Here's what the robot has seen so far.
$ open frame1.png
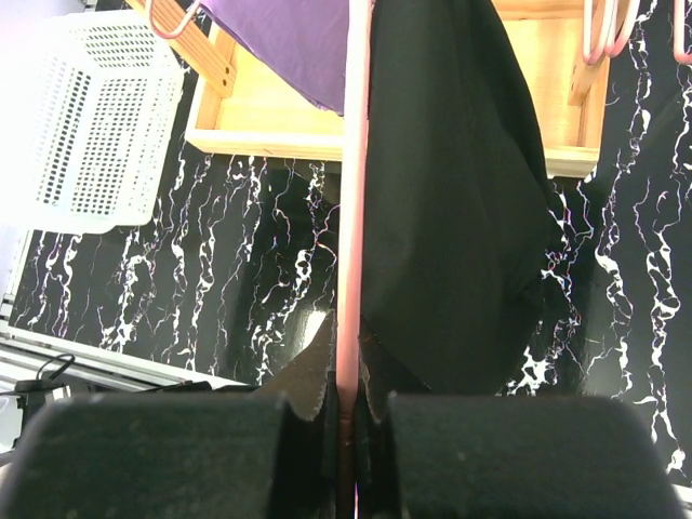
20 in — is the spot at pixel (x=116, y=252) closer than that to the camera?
Nope
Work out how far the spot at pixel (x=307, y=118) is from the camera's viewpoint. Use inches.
It's 25.4 in away.
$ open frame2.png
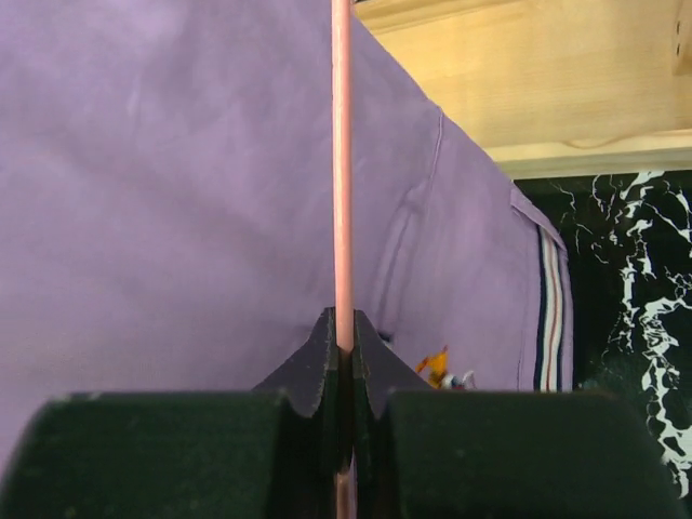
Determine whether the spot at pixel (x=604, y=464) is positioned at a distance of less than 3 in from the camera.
Yep
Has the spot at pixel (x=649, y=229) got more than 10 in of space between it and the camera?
Yep
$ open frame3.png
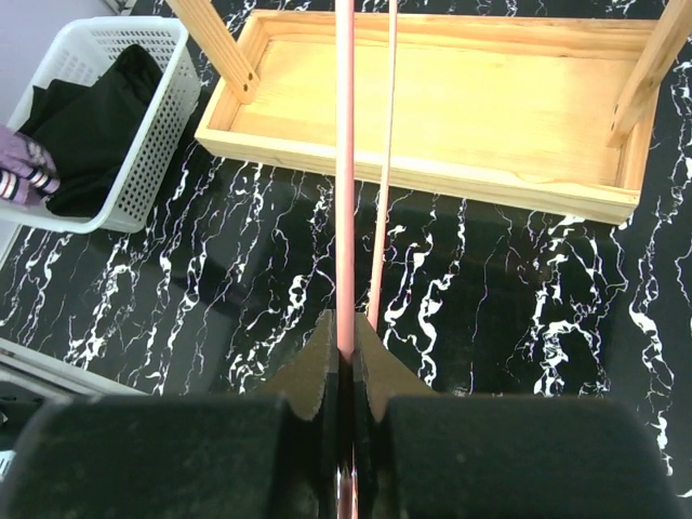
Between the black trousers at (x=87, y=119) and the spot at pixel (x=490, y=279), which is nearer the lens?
That's the spot at pixel (x=490, y=279).
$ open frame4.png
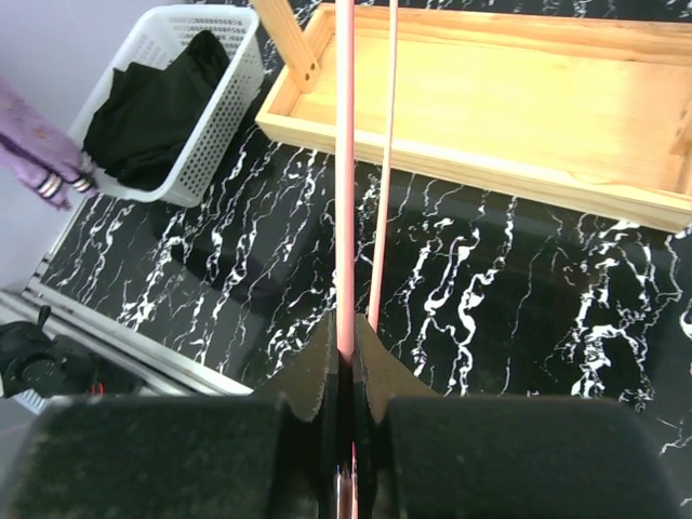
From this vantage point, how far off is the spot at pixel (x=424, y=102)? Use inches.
It's roughly 24.2 in from the lens.
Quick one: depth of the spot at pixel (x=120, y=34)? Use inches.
It's about 32.9 in away.
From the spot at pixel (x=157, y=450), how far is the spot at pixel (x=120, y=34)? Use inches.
They're about 40.8 in apart.
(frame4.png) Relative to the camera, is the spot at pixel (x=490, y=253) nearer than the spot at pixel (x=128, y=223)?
Yep
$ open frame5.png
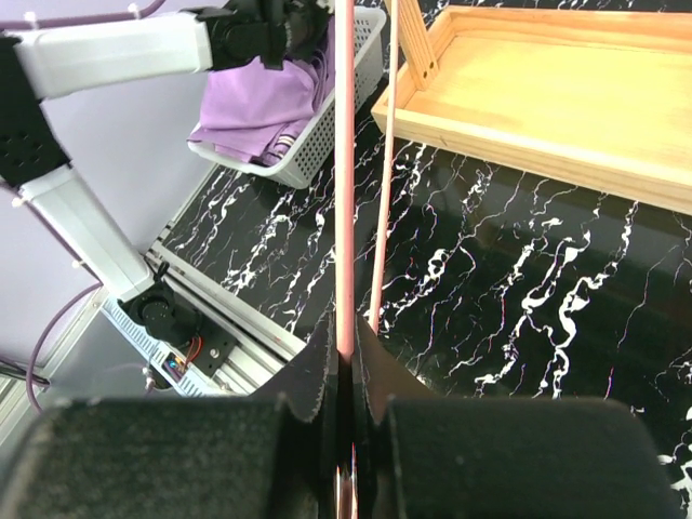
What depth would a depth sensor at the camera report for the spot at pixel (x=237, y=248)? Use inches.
That's 29.2 in.
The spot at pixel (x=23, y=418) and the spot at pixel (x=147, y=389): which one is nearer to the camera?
The spot at pixel (x=147, y=389), by the look of it.
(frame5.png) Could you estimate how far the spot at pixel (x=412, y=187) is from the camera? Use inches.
Around 25.1 in.
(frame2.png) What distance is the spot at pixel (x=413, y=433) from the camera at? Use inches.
It's about 1.3 in away.
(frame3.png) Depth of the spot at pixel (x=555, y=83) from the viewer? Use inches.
Roughly 21.3 in from the viewpoint.
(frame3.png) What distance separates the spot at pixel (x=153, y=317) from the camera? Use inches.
I'd say 23.4 in.
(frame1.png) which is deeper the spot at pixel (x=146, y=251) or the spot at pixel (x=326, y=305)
It's the spot at pixel (x=146, y=251).
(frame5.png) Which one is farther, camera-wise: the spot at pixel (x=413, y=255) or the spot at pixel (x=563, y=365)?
Looks like the spot at pixel (x=413, y=255).
